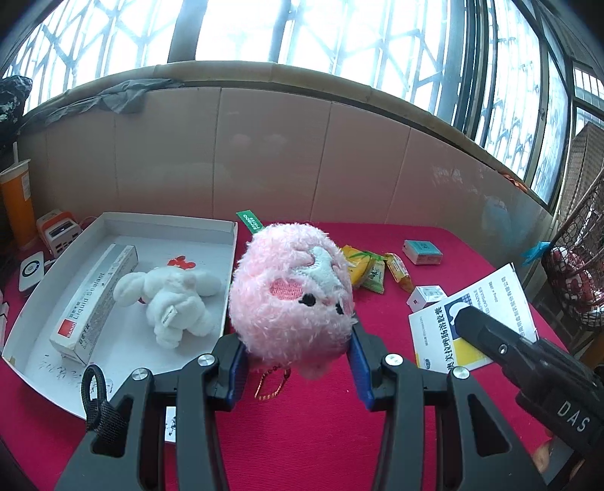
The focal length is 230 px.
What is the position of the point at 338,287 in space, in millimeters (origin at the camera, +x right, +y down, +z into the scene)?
(16, 14, 99)

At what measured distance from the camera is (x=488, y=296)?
0.332ft

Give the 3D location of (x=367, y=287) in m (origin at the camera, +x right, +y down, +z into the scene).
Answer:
(0.098, 0.047, 0.326)

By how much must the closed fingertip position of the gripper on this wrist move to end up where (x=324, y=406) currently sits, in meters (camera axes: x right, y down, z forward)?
(0.022, 0.102, 0.047)

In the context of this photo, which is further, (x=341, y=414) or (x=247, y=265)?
(x=341, y=414)

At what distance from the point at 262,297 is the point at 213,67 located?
42.5 centimetres

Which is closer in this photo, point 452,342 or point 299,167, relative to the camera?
point 452,342

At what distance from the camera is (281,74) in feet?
1.08

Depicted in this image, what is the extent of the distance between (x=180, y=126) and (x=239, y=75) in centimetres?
14.0

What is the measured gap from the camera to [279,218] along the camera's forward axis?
18.26 inches

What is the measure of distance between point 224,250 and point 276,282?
0.28m

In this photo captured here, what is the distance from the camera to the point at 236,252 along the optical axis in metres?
0.35

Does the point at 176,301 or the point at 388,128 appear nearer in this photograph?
the point at 176,301

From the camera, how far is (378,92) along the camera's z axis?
1.300 ft

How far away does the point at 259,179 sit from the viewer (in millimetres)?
408

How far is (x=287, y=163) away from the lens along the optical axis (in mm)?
405

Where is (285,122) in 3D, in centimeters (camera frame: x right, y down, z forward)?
(-2.6, -23.2, 36.0)

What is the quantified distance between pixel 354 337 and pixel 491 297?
0.09 metres

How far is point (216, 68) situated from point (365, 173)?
0.36 metres

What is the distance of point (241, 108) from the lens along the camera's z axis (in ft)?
1.07

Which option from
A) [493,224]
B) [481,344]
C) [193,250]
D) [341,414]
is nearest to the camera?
[481,344]

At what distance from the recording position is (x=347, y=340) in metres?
0.09

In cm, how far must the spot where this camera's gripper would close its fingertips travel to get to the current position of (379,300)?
21.4

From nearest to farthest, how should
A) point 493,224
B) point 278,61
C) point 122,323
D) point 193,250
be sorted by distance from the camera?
1. point 122,323
2. point 193,250
3. point 278,61
4. point 493,224

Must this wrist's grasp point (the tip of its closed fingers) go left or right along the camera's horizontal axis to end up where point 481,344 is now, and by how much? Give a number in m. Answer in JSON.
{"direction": "right", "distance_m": 0.097}

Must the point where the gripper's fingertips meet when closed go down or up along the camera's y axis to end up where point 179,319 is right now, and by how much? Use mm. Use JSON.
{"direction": "down", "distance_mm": 22}

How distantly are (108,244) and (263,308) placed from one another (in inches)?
14.57
